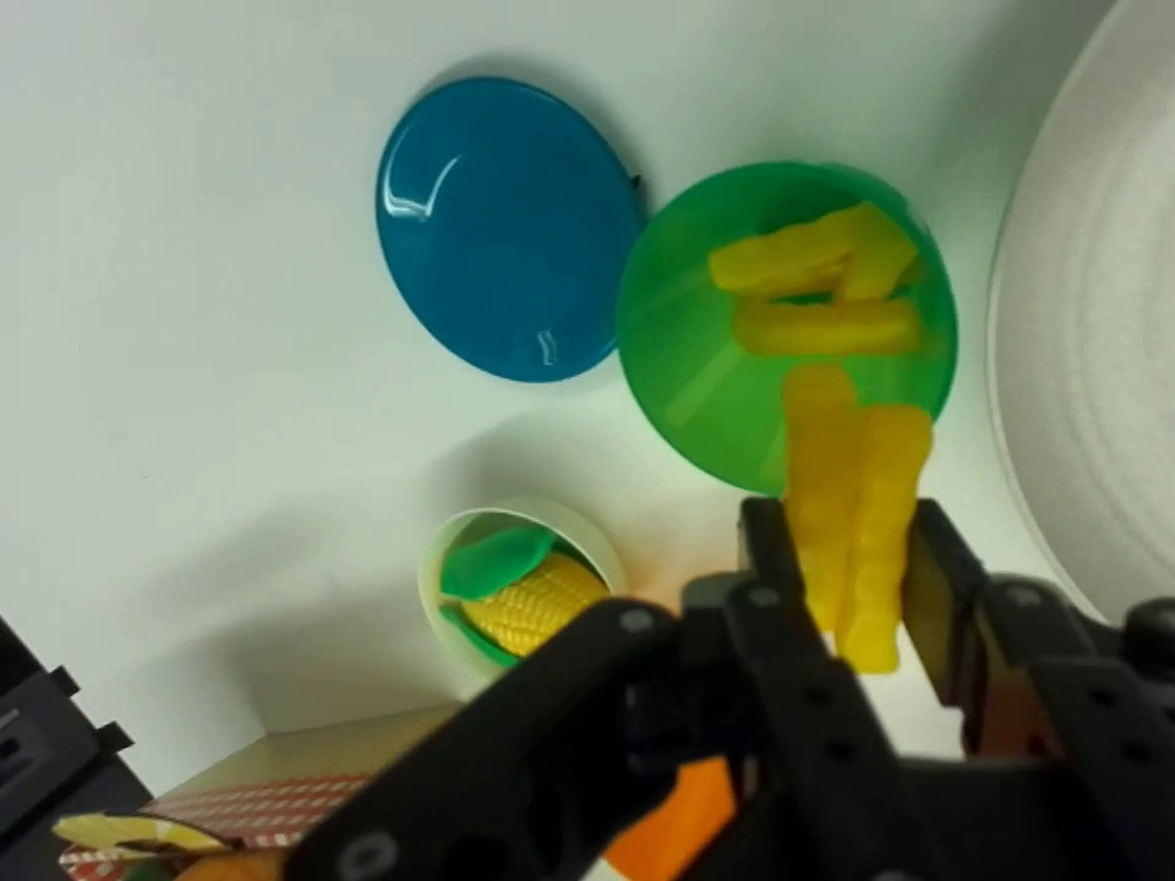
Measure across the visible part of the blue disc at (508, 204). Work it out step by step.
Actual size ≈ 9.4 cm
Edge pixels: (468, 363), (538, 88)
Apparent size = sqrt((538 - 468)^2 + (363 - 88)^2) = 284 px
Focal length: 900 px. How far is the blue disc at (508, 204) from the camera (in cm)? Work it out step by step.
Depth = focal length * actual size / apparent size = 900 * 9.4 / 284 = 29.8 cm
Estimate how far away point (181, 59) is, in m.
0.300
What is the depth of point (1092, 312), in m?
0.235
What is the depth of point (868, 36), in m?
0.232
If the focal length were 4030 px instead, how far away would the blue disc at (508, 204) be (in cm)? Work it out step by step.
Depth = focal length * actual size / apparent size = 4030 * 9.4 / 284 = 133.4 cm
